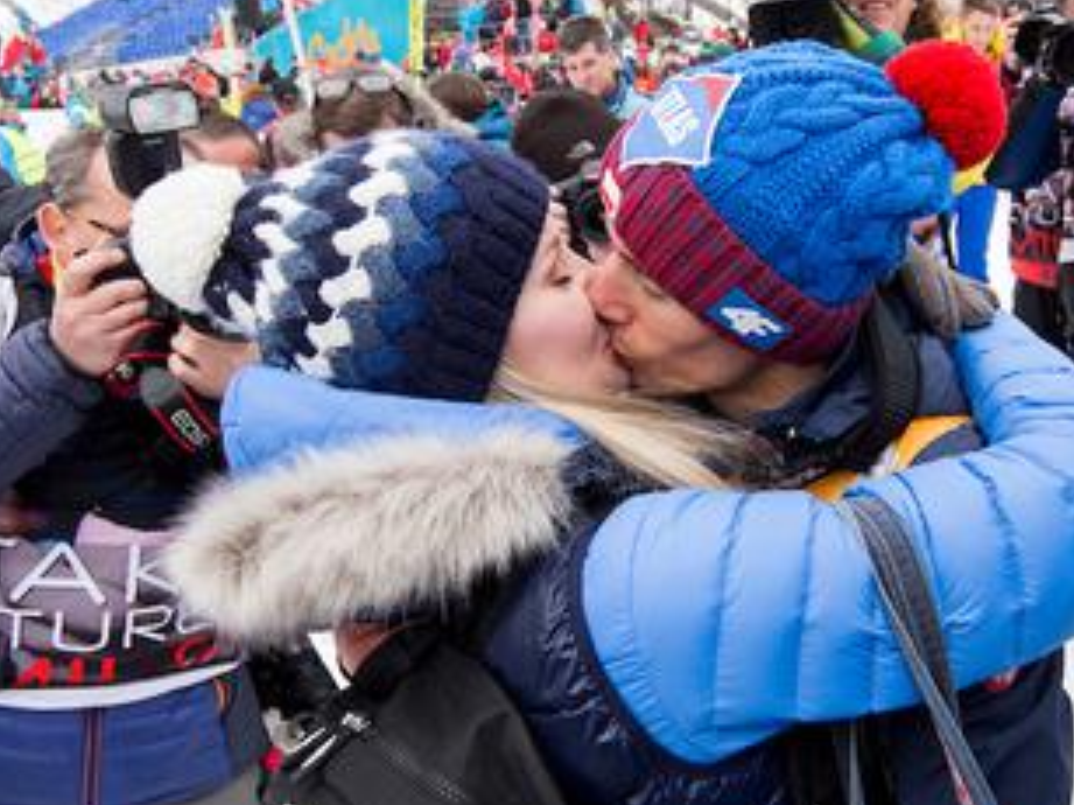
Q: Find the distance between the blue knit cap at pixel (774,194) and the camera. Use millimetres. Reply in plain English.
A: The z-distance from the camera to the blue knit cap at pixel (774,194) is 968 millimetres.
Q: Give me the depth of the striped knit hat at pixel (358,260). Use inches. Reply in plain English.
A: In camera coordinates, the striped knit hat at pixel (358,260) has a depth of 39.4 inches.
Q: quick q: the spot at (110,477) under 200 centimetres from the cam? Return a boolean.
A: True
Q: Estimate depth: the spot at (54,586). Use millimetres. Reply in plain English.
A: Relative to the camera, the spot at (54,586) sits at a depth of 1471 millimetres.
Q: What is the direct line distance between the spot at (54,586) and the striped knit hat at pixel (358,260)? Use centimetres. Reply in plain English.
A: The vector from the spot at (54,586) to the striped knit hat at pixel (358,260) has a length of 65.0 centimetres.
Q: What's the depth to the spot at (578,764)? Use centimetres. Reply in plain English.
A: The estimated depth of the spot at (578,764) from the camera is 84.7 centimetres.
